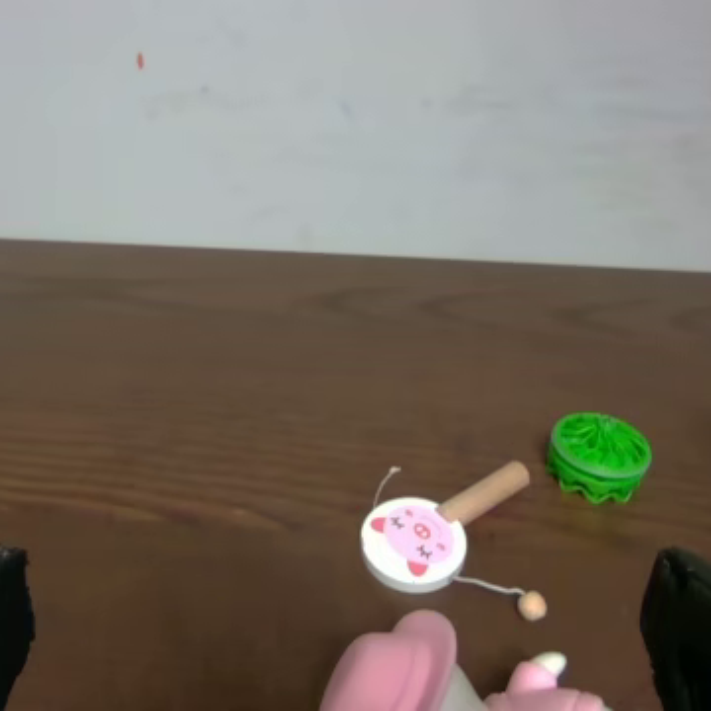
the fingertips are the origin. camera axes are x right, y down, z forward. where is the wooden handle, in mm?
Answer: 93, 31, 241
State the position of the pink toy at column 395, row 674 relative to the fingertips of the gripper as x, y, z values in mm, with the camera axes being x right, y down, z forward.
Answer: 21, 66, 106
